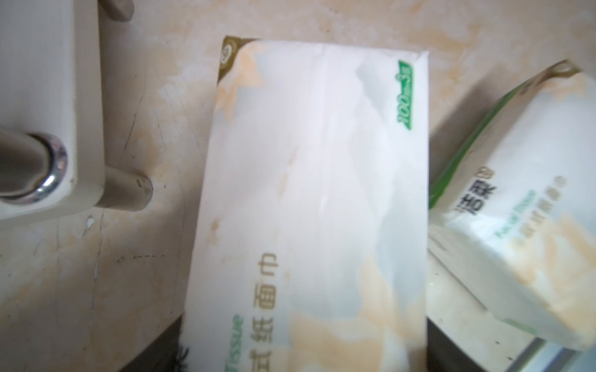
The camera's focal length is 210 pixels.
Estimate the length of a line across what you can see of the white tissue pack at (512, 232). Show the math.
Physical size ≈ 15.0 cm
Endpoints: (512, 90), (512, 325)
Apparent size = 325 − 90 = 235 px
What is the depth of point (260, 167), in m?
0.069
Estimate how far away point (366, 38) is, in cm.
19.1
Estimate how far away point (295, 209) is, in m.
0.066
